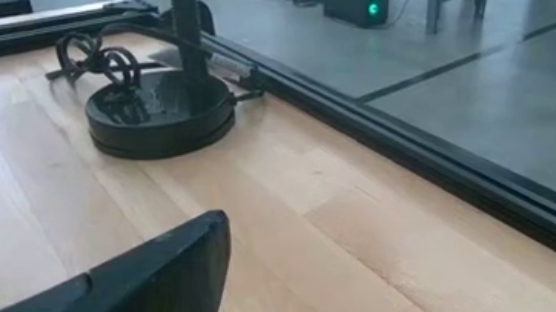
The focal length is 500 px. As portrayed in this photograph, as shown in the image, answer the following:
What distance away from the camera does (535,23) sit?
127.01 inches

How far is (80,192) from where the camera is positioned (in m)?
0.406

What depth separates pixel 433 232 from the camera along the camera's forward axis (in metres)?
0.329

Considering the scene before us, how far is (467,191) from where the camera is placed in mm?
359

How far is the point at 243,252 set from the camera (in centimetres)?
33.0

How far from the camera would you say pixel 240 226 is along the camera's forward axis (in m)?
0.353

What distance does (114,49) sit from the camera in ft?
1.677

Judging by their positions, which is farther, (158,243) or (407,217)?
(407,217)

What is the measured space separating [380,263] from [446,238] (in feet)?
0.172

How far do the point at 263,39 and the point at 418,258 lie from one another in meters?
3.060

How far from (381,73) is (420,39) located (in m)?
0.635

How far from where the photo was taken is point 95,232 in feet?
1.186

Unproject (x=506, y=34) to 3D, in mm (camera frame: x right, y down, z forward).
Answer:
(1496, -800, 3092)

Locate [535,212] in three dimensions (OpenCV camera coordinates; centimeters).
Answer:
(17.6, 3.9, 31.8)

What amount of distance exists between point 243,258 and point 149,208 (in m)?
0.096

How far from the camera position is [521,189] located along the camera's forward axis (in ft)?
1.121

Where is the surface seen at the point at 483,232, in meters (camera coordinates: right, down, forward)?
(0.141, 0.053, 0.325)

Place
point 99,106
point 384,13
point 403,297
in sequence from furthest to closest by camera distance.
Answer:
point 384,13, point 99,106, point 403,297

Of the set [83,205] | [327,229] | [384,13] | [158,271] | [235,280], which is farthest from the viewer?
[384,13]

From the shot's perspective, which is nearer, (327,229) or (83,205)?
(327,229)

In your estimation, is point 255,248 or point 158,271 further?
point 255,248

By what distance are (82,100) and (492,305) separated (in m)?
0.459

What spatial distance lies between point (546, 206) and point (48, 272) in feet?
1.080
